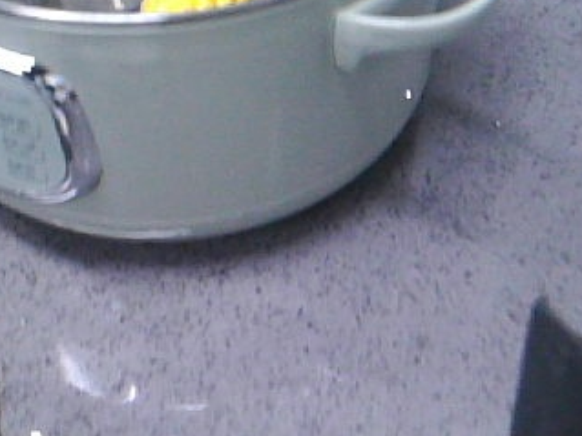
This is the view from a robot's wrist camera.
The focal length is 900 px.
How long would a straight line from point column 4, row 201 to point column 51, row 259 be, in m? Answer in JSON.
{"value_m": 0.034}
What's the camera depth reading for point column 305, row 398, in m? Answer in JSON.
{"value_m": 0.349}
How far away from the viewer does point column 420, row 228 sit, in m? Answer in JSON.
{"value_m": 0.402}
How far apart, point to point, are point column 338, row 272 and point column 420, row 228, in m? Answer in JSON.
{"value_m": 0.044}
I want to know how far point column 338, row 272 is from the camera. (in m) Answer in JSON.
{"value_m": 0.386}
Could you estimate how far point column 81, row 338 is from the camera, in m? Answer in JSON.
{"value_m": 0.363}
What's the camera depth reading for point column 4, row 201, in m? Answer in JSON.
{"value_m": 0.372}
